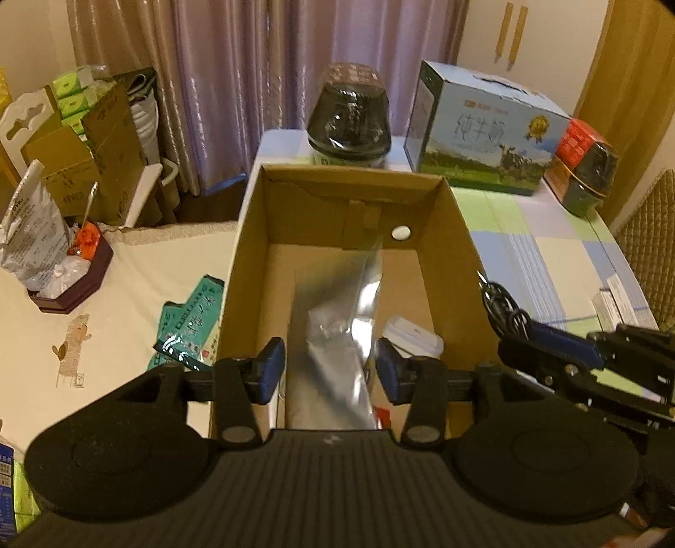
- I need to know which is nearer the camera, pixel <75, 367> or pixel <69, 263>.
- pixel <75, 367>
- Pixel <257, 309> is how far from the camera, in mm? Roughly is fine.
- 341 mm
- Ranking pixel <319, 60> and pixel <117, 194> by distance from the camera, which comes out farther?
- pixel <319, 60>
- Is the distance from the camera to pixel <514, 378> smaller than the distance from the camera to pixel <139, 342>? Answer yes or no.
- yes
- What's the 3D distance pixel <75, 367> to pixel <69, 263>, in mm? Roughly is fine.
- 283 mm
